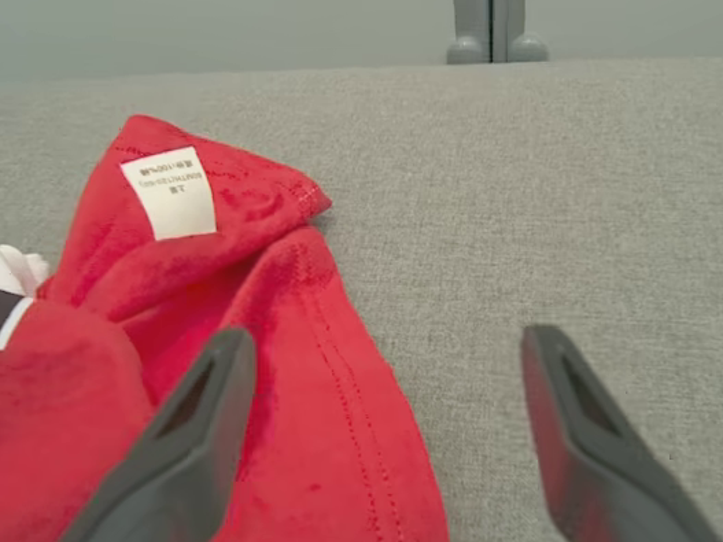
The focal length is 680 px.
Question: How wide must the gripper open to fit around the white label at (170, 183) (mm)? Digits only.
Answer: 22

